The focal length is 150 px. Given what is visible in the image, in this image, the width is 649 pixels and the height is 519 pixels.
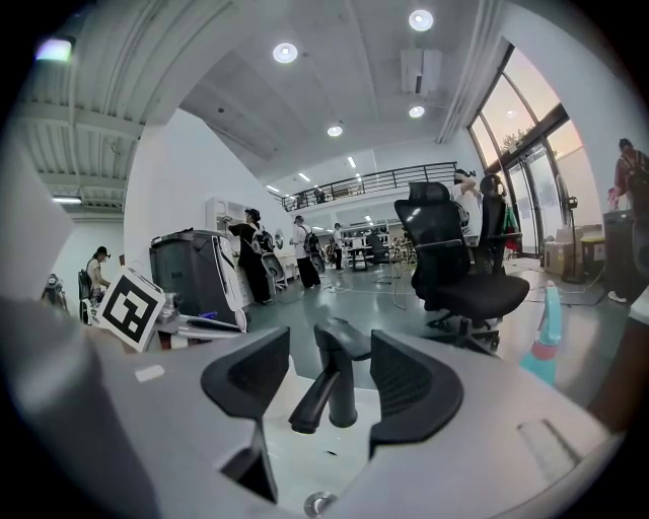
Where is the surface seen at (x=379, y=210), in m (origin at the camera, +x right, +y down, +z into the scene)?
(2.035, -1.770, 5.678)

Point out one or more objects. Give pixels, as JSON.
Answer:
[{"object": "faucet", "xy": [334, 390]}]

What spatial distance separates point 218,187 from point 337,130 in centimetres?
411.8

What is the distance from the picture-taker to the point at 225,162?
248.4 cm

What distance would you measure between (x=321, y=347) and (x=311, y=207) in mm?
6255

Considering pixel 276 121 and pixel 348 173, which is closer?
pixel 276 121

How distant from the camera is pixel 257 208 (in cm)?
333.7

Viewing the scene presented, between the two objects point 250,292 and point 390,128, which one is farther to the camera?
point 390,128

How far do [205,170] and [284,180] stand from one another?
4842 millimetres

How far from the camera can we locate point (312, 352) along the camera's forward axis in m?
1.045

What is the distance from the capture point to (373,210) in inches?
225.66

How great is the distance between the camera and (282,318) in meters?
1.734

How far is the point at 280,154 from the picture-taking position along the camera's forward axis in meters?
5.681

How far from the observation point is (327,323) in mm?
172

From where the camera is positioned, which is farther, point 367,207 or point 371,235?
point 367,207

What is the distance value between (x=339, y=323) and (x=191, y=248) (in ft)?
4.486

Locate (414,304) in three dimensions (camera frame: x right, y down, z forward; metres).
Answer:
(1.006, 0.572, 1.596)

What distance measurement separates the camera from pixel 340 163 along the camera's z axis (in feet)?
18.968
